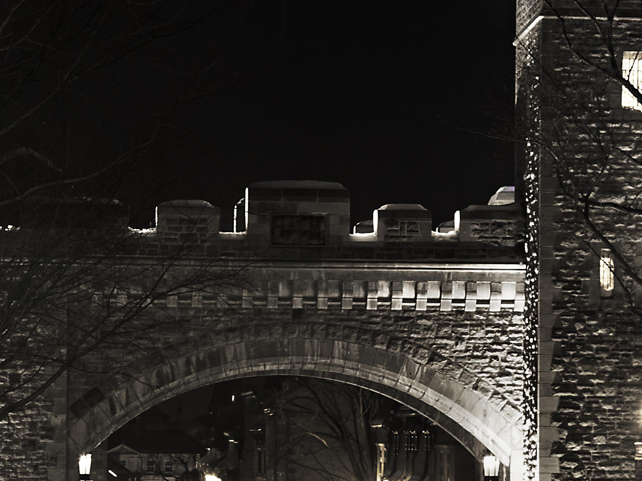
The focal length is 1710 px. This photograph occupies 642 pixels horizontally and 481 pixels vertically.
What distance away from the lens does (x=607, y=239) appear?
31.4 metres

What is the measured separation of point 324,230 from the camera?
3717cm

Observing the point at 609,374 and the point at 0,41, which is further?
the point at 609,374

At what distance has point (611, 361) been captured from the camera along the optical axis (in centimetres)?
3520

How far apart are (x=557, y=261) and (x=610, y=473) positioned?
14.9 ft

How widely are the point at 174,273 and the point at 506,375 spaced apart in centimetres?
751

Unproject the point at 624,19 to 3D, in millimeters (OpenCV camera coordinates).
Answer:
(6257, -4554, 35421)

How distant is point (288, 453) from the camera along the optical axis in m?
74.8

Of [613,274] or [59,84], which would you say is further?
[613,274]

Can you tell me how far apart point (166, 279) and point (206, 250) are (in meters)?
1.07

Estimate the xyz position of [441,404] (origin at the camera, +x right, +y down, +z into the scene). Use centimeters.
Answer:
(265, 362, 3742)

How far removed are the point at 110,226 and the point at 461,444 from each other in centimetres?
1171

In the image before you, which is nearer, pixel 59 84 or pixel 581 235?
pixel 59 84

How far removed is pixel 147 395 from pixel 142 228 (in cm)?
376

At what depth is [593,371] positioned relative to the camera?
1387 inches

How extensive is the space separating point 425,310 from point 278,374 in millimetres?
9970

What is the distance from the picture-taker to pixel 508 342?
121ft

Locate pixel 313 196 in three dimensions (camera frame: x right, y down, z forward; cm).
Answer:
(-17, -95, 3739)

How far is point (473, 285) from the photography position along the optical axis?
1456 inches

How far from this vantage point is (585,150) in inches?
1385

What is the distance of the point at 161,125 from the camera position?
54.3 ft
